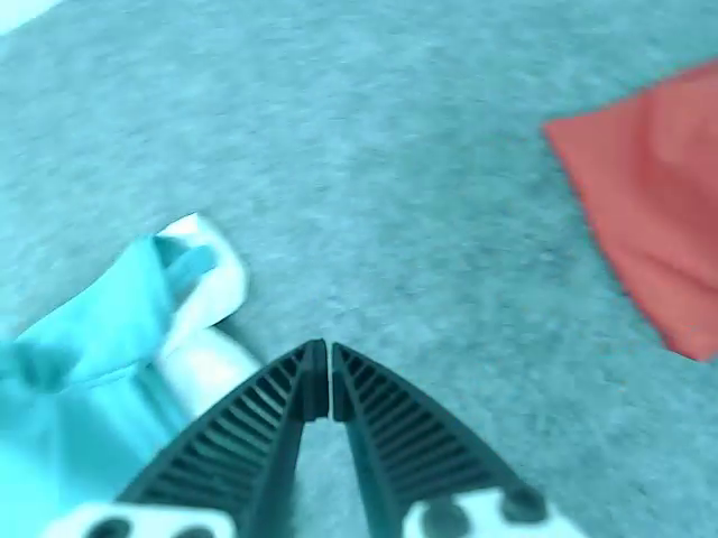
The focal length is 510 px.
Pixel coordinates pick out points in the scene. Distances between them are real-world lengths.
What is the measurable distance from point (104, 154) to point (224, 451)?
25.9cm

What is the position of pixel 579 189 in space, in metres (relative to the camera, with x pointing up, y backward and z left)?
(0.039, -0.268, -0.120)

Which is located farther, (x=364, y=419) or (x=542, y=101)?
(x=542, y=101)

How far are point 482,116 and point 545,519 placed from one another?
9.48 inches

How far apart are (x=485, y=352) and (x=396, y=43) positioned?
17.6cm

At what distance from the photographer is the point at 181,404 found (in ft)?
0.79

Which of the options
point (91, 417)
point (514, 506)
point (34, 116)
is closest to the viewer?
point (514, 506)

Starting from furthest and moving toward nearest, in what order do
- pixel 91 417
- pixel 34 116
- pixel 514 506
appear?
pixel 34 116 → pixel 91 417 → pixel 514 506

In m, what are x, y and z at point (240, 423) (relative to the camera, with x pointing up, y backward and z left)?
(-0.031, -0.099, 0.021)

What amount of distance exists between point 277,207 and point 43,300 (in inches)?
5.82

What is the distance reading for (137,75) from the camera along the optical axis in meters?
0.30

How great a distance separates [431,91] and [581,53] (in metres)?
0.08

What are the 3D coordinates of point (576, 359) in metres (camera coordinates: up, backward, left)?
(-0.050, -0.271, -0.120)

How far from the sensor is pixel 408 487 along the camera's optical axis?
0.08m

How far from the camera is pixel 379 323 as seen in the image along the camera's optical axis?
0.28 m

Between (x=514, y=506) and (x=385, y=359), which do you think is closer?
(x=514, y=506)

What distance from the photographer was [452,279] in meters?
0.28

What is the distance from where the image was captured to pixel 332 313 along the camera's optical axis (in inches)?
11.25

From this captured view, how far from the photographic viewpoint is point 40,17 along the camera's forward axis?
0.30 metres

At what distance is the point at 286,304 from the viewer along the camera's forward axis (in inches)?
11.33

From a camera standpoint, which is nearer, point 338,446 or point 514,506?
point 514,506

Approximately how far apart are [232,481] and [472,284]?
212 mm

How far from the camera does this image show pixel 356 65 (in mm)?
285
